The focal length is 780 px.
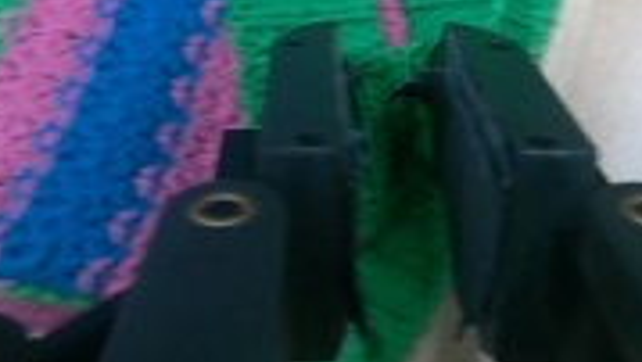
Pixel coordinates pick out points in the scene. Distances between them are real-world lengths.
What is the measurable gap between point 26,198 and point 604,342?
69 mm

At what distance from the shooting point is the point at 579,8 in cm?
11.7

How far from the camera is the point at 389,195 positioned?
98 mm

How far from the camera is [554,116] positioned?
79 millimetres

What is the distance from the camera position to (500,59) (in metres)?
0.090

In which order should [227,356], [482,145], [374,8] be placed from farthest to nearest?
[374,8]
[482,145]
[227,356]

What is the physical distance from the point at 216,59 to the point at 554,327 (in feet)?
0.178

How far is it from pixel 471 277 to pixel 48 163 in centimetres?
5.5

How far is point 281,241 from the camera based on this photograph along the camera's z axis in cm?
7.0

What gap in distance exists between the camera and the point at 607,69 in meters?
0.116

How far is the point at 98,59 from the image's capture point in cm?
10.3

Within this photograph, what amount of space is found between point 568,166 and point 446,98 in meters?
0.022

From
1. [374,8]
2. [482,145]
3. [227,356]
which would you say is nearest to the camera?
[227,356]

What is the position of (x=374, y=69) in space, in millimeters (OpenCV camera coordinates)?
(7, -14, 100)

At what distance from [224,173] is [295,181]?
0.012 meters

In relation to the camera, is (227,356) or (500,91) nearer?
(227,356)

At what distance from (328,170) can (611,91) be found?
5.9cm

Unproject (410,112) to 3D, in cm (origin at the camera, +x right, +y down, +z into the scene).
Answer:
(1.2, -0.9, 10.0)

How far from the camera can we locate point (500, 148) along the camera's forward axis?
7.7 centimetres

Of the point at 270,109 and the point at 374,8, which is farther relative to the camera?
the point at 374,8

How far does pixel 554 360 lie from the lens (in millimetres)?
82

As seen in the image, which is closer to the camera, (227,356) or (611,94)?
(227,356)

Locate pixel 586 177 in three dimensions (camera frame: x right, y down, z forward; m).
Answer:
(0.025, 0.000, 0.074)
